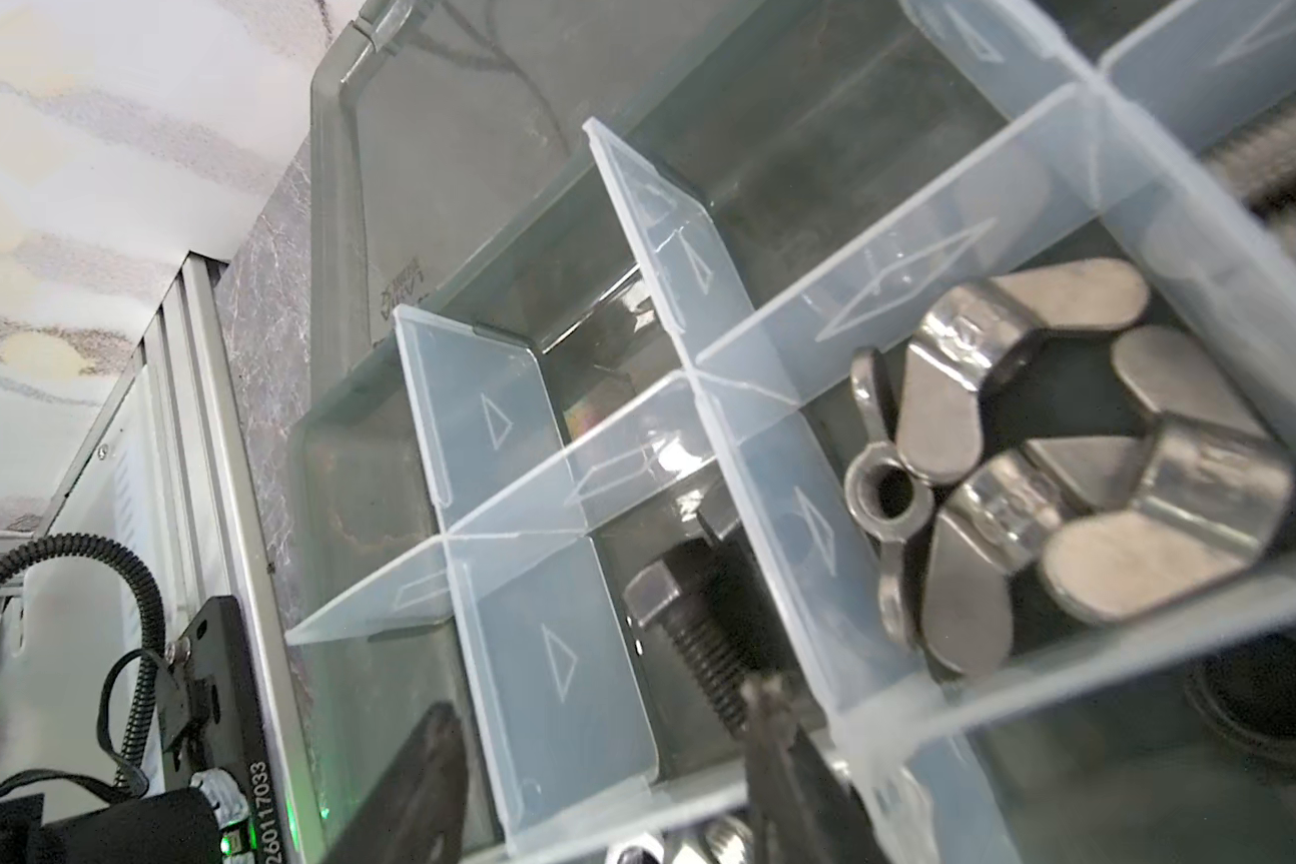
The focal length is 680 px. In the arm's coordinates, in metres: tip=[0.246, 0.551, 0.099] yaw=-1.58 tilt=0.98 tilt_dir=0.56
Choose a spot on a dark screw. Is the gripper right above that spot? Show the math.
Dark screw: pixel (666, 597)
Spot straight below the gripper: (817, 676)
Offset right in the image ≈ -0.025 m
Offset up in the image ≈ 0.017 m
Image right, in the arm's axes = (cos(yaw), sin(yaw)) = (cos(-1.58), sin(-1.58)) = (-0.009, -1.000)
Image up, in the arm's axes = (-sin(yaw), cos(yaw)) = (1.000, -0.009)
Move = offset right × image right + offset up × image up = -0.025 × (-0.009, -1.000) + 0.017 × (1.000, -0.009) = (0.017, 0.025) m
New position = tip + move = (0.246, 0.551) + (0.017, 0.025) = (0.263, 0.576) m
Length of the move = √(0.017² + 0.025²) = 0.030 m
Lined up (within 0.02 m)? 0.030 ≥ 0.02, so no
